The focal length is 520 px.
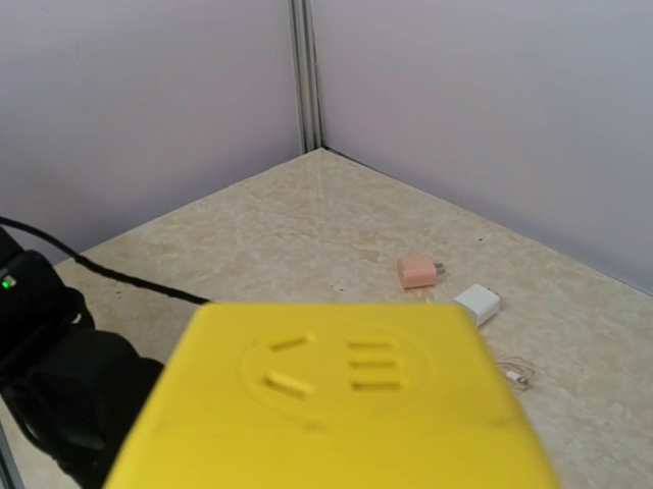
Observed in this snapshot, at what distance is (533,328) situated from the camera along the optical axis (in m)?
0.586

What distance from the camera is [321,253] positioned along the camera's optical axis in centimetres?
74.2

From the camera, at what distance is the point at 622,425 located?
0.462 meters

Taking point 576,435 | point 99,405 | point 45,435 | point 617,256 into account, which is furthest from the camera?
point 617,256

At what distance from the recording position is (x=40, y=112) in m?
0.701

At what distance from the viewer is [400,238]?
2.485 ft

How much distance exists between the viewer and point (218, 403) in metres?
0.073

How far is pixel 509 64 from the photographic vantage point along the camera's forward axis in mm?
668

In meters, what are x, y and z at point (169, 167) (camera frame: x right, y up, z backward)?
(-0.266, 0.136, -0.889)

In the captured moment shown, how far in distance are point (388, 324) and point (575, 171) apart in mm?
662

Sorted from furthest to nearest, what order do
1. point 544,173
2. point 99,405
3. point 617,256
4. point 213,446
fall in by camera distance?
point 544,173, point 617,256, point 99,405, point 213,446

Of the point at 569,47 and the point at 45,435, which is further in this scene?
the point at 569,47

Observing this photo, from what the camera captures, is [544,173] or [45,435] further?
[544,173]

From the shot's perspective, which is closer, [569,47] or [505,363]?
[505,363]

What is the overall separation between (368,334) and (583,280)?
651 mm

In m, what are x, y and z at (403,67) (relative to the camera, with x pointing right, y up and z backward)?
(0.134, 0.289, -0.819)

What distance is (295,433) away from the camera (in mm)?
68

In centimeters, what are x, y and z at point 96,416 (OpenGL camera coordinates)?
(-11.7, -9.0, -25.2)

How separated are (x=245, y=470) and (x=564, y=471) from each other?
0.475 meters

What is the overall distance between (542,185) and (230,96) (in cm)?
55.5

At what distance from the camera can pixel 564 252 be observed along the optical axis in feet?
2.370

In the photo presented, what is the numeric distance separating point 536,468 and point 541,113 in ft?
2.269

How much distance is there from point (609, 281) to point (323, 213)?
1.432ft
